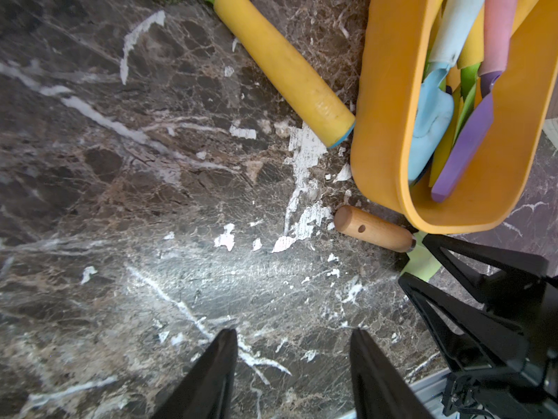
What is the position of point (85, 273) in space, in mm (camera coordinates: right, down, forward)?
(-112, 35, 143)

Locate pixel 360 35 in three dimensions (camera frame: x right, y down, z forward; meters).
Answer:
(0.063, -0.126, 0.177)

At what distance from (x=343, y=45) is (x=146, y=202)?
0.173m

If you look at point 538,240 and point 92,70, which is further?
point 538,240

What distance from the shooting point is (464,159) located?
17.5cm

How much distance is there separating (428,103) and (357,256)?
0.439 ft

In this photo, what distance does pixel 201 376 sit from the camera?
0.070 m

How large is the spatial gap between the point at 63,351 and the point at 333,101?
0.214 meters

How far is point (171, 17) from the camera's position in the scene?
0.133m

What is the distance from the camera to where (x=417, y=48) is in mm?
119

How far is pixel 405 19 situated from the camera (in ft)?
0.422

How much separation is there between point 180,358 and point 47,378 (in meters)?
0.072

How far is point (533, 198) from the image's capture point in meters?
0.350

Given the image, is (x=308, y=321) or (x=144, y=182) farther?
(x=308, y=321)

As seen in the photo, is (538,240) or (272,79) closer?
(272,79)

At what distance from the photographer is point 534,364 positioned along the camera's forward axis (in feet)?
0.444

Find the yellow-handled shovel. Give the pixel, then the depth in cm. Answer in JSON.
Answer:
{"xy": [284, 73], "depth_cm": 13.6}

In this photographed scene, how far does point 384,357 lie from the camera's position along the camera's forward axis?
0.074 m
